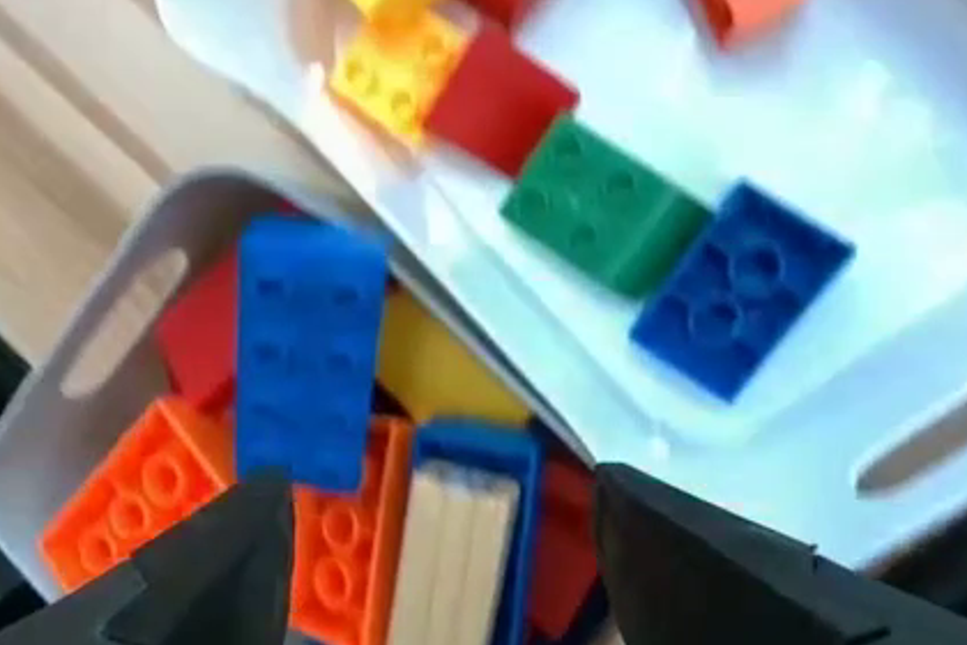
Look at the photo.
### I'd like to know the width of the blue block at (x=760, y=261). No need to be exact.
3 centimetres

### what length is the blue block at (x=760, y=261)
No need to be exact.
5 centimetres

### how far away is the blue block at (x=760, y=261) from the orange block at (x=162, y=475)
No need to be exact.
17 centimetres

